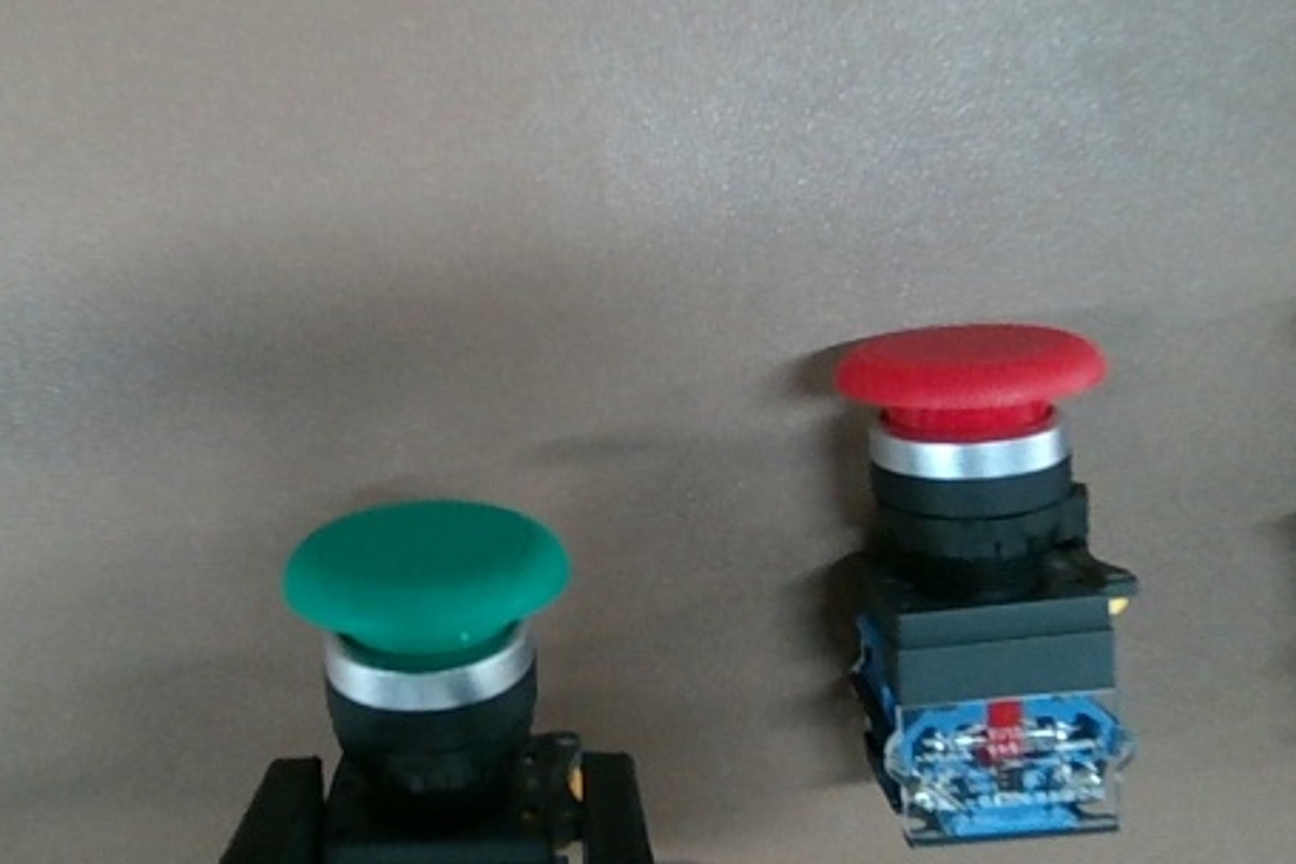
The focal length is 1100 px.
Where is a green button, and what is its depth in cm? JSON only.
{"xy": [422, 581], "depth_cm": 13.5}
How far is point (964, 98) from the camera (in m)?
0.173
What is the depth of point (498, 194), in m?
0.182
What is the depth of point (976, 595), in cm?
16.3
